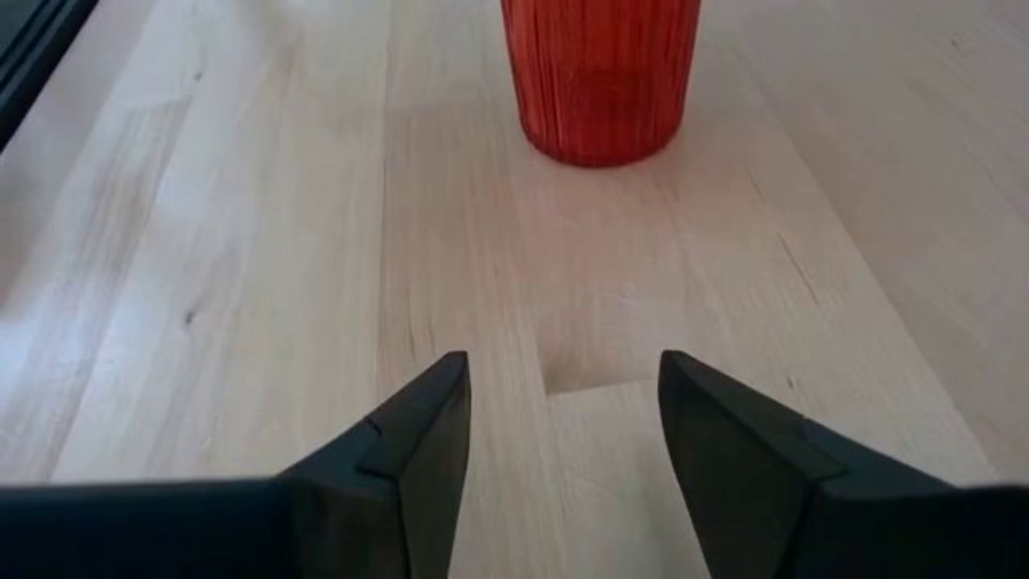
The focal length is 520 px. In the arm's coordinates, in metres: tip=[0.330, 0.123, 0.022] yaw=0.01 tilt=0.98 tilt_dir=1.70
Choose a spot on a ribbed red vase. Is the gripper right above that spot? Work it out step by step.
Ribbed red vase: at (602, 50)
Where the gripper would land: (575, 424)
Error right in the image ≈ 0.017 m
Error up in the image ≈ 0.092 m
Image right, in the arm's axes = (cos(yaw), sin(yaw)) = (cos(0.01), sin(0.01)) = (1.000, 0.010)
Image up, in the arm's axes = (-sin(yaw), cos(yaw)) = (-0.010, 1.000)
Move = error right · image right + error up · image up = 0.017 · (1.000, 0.010) + 0.092 · (-0.010, 1.000) = (0.016, 0.092) m
Target = tip + move = (0.330, 0.123) + (0.016, 0.092) = (0.346, 0.215) m
Length of the move = √(0.016² + 0.092²) = 0.093 m
Lined up (within 0.02 m)? 0.093 ≥ 0.02, so no
